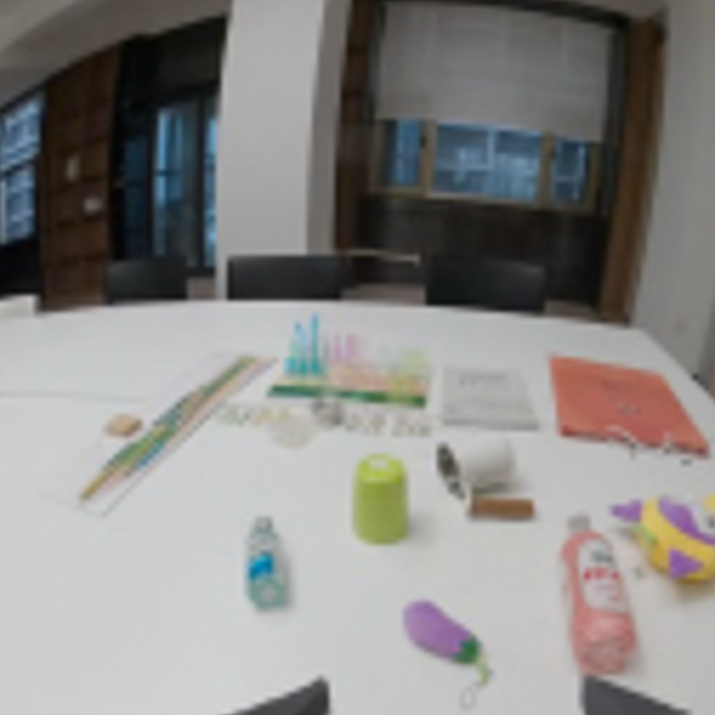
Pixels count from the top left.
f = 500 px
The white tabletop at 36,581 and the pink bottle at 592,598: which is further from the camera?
I'd go with the white tabletop.
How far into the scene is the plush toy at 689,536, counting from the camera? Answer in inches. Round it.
That's 17 inches.
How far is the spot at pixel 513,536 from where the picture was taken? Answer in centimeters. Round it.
57 centimeters, roughly.
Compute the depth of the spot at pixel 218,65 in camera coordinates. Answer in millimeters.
Roughly 4349 millimeters from the viewpoint.
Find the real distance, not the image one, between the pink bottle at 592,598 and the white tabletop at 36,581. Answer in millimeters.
About 656 millimeters.
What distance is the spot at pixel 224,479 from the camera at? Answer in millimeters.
698 millimeters or so.
